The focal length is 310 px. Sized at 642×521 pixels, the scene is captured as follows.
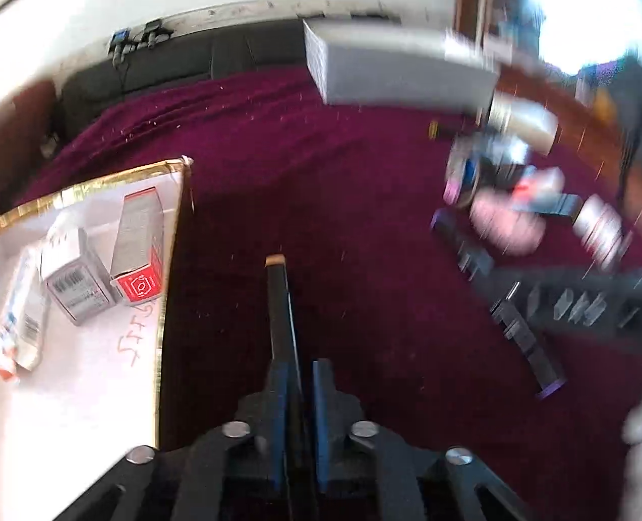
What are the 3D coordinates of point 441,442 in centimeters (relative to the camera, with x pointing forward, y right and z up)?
(11.7, 5.8, -8.1)

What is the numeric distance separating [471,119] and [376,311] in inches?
15.85

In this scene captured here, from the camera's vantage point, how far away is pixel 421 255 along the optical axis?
0.654 feet

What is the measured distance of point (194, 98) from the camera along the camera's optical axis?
1.453 feet

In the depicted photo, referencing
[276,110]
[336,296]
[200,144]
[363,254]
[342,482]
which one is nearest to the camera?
[342,482]

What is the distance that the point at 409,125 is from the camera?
0.360 metres

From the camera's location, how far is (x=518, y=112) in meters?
0.367

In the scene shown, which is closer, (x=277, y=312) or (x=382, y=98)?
(x=277, y=312)

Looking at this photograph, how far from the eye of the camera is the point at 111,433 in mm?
108

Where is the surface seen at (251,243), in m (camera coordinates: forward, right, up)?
(0.203, -0.046, 0.012)

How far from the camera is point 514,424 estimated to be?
4.70 inches

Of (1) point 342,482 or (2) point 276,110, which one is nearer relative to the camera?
(1) point 342,482

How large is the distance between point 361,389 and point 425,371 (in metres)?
0.035

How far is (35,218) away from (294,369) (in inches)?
11.01

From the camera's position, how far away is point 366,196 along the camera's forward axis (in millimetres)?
243

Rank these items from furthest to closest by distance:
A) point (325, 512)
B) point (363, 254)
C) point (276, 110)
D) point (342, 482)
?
point (276, 110) → point (363, 254) → point (325, 512) → point (342, 482)

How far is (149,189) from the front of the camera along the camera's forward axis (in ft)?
0.686

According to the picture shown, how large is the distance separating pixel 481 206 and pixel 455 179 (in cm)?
4.5

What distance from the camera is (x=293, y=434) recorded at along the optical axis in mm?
97

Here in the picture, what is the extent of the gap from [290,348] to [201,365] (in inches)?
1.97

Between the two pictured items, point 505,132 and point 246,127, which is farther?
point 505,132

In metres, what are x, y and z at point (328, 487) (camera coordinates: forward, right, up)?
(0.059, 0.003, -0.053)

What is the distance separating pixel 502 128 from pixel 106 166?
1.812 ft
